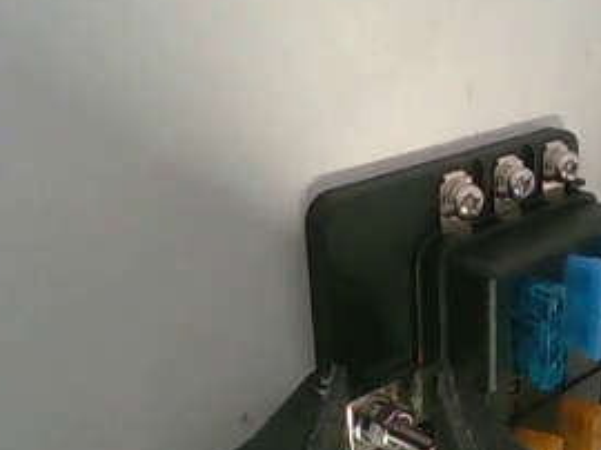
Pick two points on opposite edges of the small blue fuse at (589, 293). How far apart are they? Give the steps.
Real size ≈ 1.8 cm
Edges: (586, 355), (591, 259)
Size in the image = √((591 − 586)² + (355 − 259)²) = 96 px
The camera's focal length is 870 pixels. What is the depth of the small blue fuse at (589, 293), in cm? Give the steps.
Distance from the camera = focal length × real size / size in the image = 870 × 1.8 / 96 = 16.3 cm
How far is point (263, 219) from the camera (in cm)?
13.7
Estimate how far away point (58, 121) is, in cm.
11.1
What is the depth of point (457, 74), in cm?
16.1
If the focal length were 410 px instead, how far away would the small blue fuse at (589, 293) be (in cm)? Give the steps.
Distance from the camera = focal length × real size / size in the image = 410 × 1.8 / 96 = 7.7 cm
